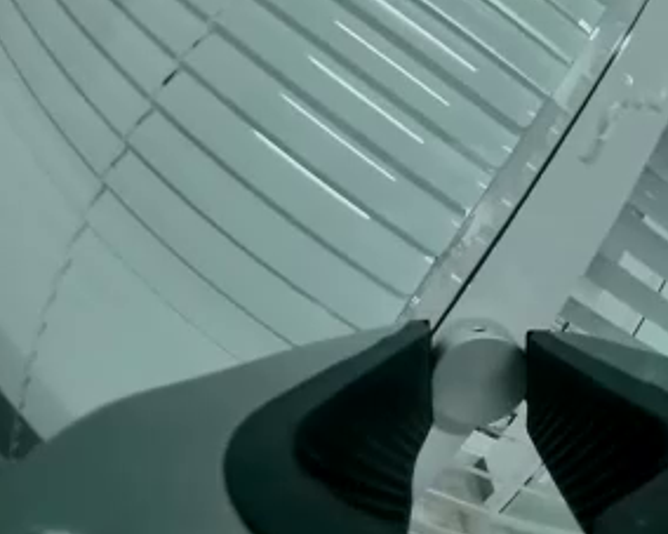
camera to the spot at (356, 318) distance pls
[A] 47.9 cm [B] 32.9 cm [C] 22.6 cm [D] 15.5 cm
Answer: [D] 15.5 cm
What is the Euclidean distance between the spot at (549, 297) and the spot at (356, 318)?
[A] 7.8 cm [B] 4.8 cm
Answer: [A] 7.8 cm
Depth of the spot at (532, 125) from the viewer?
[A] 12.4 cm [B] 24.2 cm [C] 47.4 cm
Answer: [A] 12.4 cm
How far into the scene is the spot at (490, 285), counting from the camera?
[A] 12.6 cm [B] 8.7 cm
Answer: [A] 12.6 cm
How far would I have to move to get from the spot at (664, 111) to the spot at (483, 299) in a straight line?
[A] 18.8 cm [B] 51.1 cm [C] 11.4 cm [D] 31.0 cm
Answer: [C] 11.4 cm
